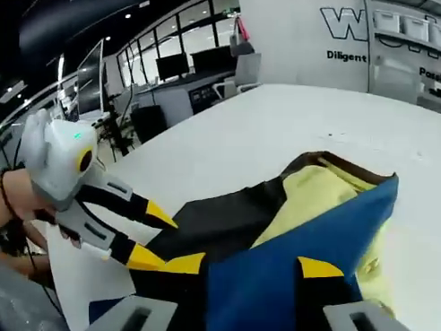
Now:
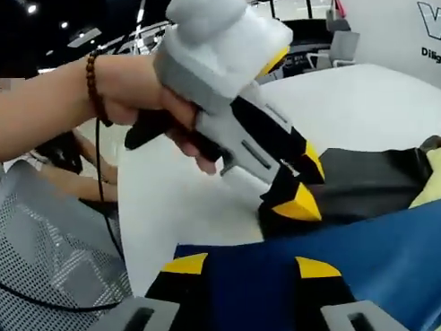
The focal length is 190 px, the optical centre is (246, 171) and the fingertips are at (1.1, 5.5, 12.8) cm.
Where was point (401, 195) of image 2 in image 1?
[250, 233]
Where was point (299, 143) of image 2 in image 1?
[141, 205]
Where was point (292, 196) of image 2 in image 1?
[127, 258]
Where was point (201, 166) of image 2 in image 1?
[73, 243]
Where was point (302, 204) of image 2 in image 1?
[142, 260]
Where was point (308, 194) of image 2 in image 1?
[147, 251]
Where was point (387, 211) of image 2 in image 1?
[232, 253]
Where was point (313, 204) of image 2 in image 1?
[155, 258]
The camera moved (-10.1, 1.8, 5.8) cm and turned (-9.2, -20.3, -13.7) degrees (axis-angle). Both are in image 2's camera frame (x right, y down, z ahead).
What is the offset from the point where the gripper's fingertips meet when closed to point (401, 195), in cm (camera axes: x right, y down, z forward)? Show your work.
Same point in image 1: (250, 233)
Lens distortion: too large to triangulate
Depth ≈ 15.6 cm
Right of the camera ≈ 16.9 cm
Down from the camera ≈ 2.6 cm
Offset = (right, down, depth) - fingertips = (16.9, 2.6, 15.6) - (1.1, 5.5, 12.8) = (15.8, -2.9, 2.8) cm
Between the fingers? no
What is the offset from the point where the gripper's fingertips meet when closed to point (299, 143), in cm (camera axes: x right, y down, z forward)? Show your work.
Same point in image 1: (141, 205)
Lens distortion: too large to triangulate
Depth ≈ 17.4 cm
Right of the camera ≈ 5.0 cm
Down from the camera ≈ -2.6 cm
Offset = (right, down, depth) - fingertips = (5.0, -2.6, 17.4) - (1.1, 5.5, 12.8) = (3.9, -8.1, 4.6) cm
Between the fingers? no
